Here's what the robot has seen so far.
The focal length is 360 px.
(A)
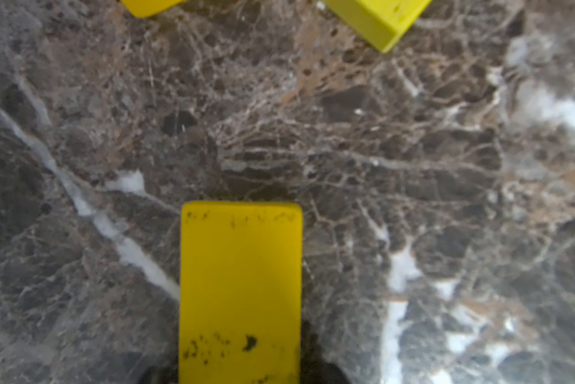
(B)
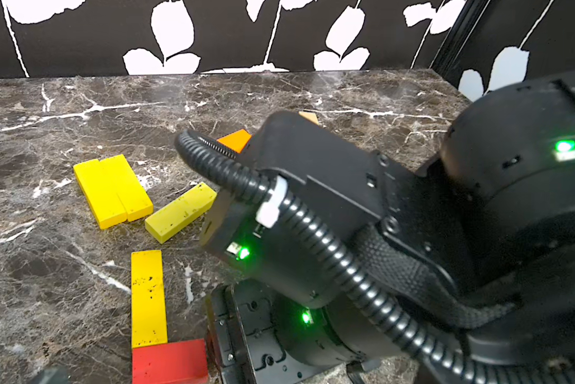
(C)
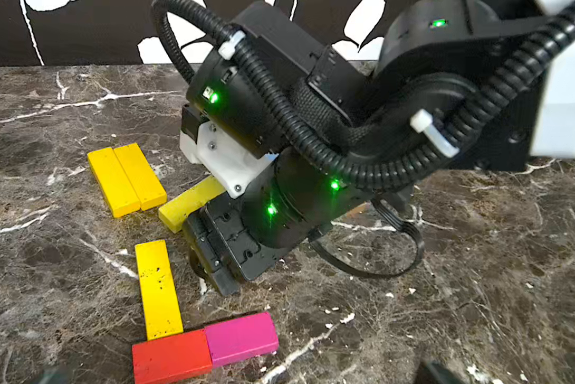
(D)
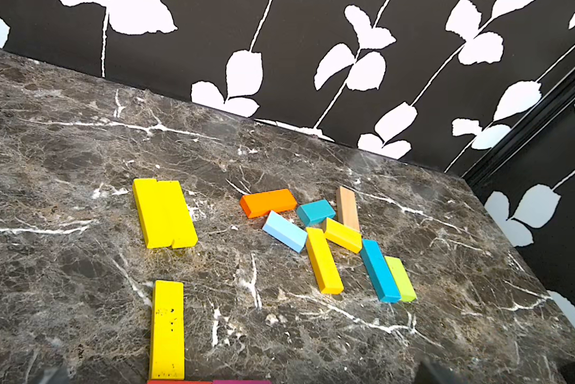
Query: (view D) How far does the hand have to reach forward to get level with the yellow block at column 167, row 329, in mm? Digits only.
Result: 180
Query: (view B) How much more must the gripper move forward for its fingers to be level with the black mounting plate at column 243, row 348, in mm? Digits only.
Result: 90
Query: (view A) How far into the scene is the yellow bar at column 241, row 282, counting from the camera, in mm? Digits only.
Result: 85
